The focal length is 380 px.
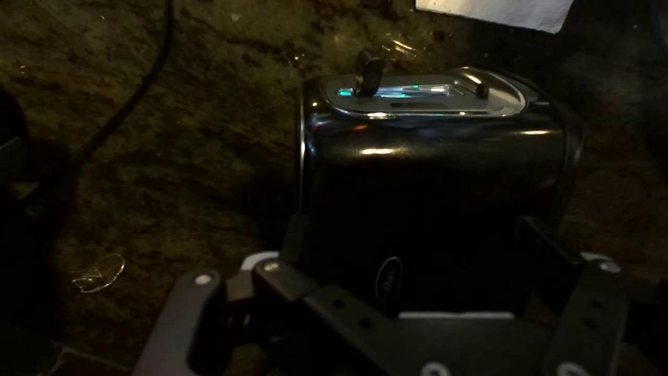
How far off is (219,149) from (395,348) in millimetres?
328

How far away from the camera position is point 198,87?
13.32 inches

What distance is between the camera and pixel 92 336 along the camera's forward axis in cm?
44.9

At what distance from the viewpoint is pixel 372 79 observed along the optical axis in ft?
0.873

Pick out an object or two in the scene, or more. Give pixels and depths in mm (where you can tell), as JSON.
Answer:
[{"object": "toaster", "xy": [428, 162], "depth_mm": 229}, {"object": "cord", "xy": [148, 80]}]

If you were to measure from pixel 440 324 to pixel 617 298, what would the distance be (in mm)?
44

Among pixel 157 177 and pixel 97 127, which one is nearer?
pixel 97 127

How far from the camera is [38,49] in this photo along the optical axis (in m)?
0.302

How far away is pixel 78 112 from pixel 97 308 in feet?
0.755

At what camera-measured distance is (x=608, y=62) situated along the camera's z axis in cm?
40.8

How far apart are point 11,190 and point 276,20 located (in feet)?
0.939

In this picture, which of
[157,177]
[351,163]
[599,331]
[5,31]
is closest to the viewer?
[599,331]

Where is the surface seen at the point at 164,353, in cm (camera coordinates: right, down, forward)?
(-3.6, 3.5, 8.1)

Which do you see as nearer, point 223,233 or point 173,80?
point 173,80

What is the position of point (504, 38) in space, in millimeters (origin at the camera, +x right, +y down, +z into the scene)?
(163, -147, 372)

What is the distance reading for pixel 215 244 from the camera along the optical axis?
421mm

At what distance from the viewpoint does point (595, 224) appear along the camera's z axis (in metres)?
0.530

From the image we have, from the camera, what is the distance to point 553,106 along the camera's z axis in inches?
9.55
